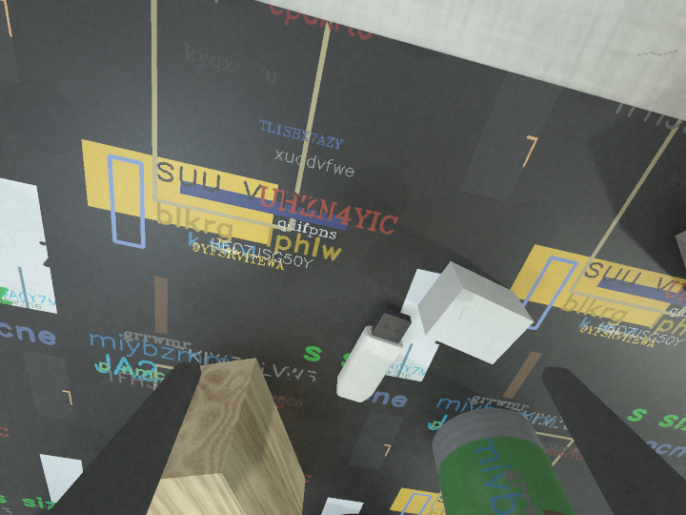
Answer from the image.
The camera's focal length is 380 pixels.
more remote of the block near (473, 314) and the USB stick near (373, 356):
the USB stick
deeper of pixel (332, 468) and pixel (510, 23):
pixel (332, 468)
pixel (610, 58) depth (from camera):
4.3 inches
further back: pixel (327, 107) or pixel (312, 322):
pixel (312, 322)
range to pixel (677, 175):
4.9 inches
